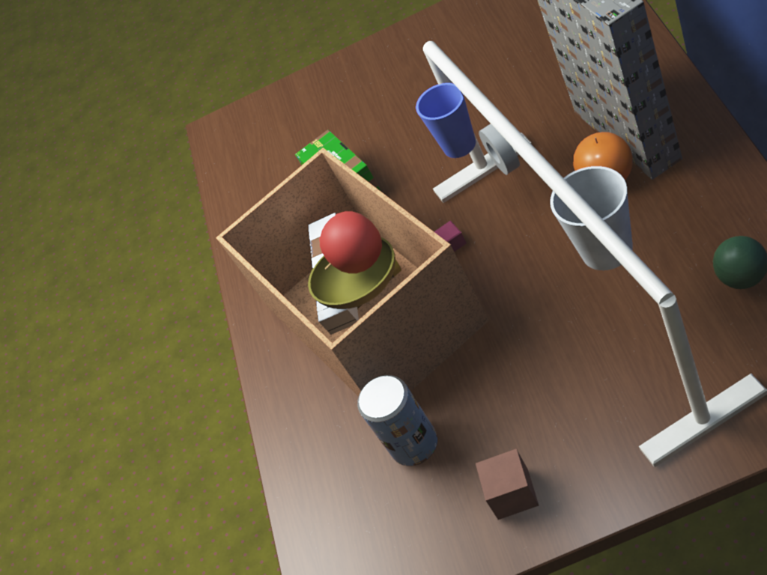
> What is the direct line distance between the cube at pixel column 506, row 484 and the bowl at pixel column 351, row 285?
0.36 metres
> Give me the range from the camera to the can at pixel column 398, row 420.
1.40 metres
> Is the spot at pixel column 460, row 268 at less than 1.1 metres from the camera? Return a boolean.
False
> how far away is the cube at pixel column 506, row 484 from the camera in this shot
1.35 metres
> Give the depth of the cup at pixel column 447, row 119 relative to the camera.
1.54 metres
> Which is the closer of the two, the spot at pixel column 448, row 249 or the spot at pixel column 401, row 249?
The spot at pixel column 448, row 249
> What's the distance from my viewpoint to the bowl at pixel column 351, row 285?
1.56 metres
